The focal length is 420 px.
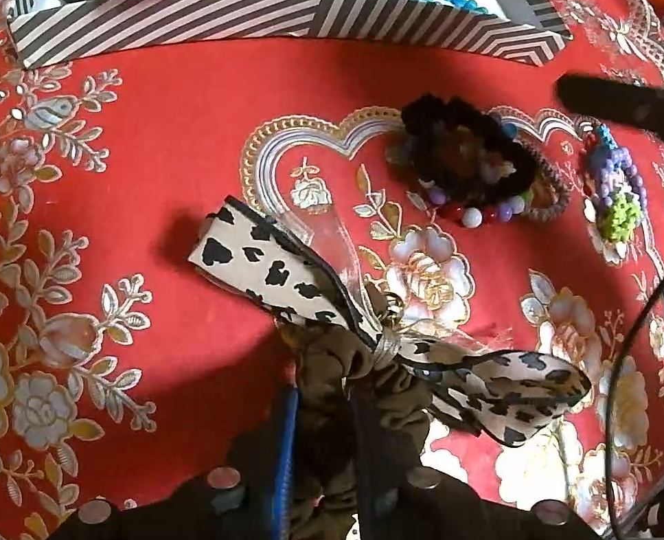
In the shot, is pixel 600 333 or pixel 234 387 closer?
pixel 234 387

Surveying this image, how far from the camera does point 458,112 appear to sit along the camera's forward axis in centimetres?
19.1

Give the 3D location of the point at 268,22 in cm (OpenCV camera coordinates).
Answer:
(-3.0, -12.1, 17.9)

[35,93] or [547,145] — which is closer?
[35,93]

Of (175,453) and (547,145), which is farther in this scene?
(547,145)

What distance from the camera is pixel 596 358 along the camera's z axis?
199 mm

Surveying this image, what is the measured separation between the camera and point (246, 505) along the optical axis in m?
0.071

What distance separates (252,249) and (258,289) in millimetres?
14

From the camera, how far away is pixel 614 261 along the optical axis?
0.225 metres

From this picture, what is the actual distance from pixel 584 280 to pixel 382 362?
0.147 m

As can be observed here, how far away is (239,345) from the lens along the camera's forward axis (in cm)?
15.0

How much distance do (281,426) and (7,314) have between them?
0.117 m

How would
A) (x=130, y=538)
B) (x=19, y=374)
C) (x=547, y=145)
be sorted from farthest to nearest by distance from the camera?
(x=547, y=145) → (x=19, y=374) → (x=130, y=538)

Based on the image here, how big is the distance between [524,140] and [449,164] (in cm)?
6.6

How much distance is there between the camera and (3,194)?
136 millimetres

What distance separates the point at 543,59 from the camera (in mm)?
246

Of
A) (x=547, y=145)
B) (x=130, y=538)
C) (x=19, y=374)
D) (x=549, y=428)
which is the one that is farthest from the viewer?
(x=547, y=145)

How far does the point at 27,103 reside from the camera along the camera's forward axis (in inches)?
5.83

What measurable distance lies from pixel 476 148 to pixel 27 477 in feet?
0.814

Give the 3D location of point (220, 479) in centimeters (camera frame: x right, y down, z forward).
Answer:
(-2.2, 4.2, 7.5)

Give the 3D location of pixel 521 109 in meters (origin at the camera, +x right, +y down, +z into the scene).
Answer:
(0.119, -0.102, 0.234)

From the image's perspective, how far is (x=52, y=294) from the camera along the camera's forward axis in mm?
133

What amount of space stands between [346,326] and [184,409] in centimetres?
6.5
